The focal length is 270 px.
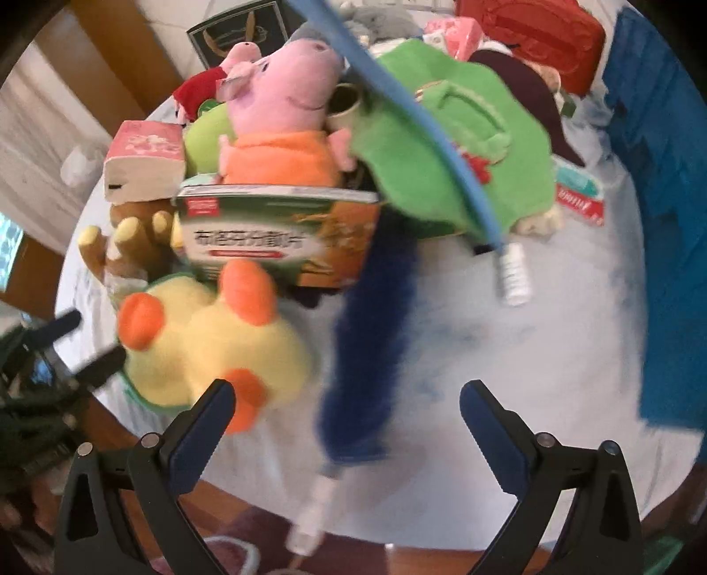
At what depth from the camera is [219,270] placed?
202mm

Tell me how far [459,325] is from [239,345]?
0.565 ft

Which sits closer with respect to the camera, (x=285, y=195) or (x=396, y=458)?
(x=285, y=195)

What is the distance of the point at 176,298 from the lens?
177 millimetres

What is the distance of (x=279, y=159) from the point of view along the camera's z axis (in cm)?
17.8

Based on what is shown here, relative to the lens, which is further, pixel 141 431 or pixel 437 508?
pixel 141 431

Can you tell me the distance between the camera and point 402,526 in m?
0.17

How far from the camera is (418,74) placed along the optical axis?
0.573ft

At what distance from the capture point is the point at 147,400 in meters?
0.16

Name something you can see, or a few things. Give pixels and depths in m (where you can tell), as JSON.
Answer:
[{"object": "pink pig plush", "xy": [282, 123], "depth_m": 0.163}, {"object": "green-orange box", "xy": [274, 238], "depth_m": 0.187}, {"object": "red case", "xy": [535, 30]}, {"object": "green cloth hat", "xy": [464, 143], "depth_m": 0.166}, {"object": "dark blue fluffy duster", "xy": [370, 346], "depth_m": 0.221}, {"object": "blue crate", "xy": [663, 212]}]

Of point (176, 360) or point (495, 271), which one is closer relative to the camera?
point (176, 360)

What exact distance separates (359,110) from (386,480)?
30.2cm

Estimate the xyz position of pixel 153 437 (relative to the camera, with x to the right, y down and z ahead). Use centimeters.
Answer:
(-6.1, 4.2, 6.2)

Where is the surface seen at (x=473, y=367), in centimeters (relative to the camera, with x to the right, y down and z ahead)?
(10.3, 5.4, 20.5)

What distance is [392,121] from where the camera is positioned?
0.546 feet

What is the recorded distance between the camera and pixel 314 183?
0.19m

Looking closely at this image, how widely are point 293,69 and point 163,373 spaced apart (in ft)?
0.76

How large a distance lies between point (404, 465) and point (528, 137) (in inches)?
12.08
